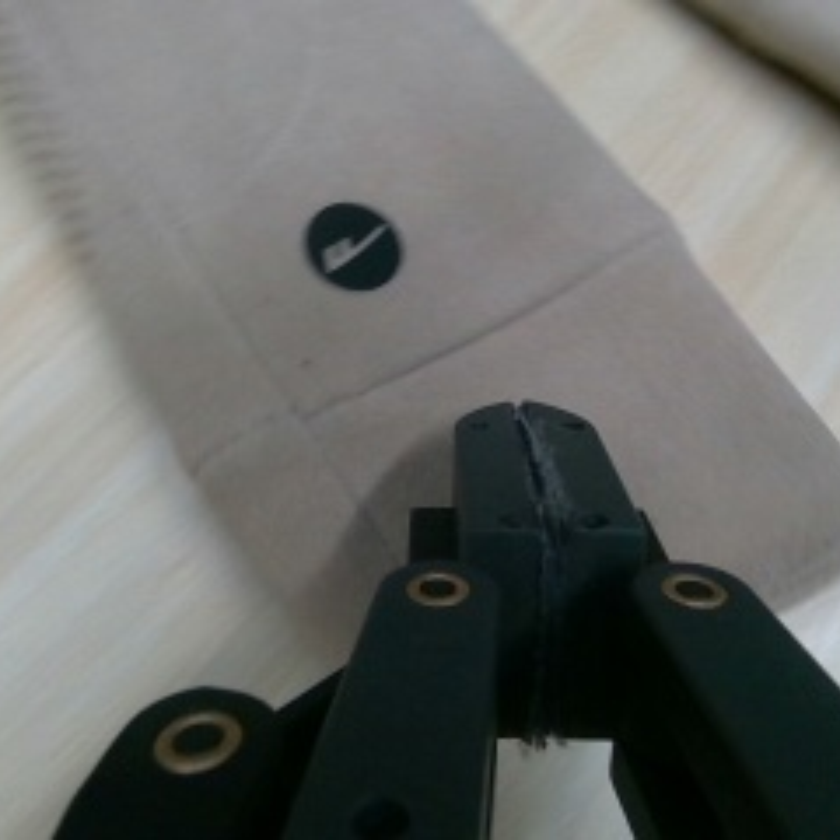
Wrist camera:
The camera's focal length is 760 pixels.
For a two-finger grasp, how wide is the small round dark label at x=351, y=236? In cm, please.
1.5cm

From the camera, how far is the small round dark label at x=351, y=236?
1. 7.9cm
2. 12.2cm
2

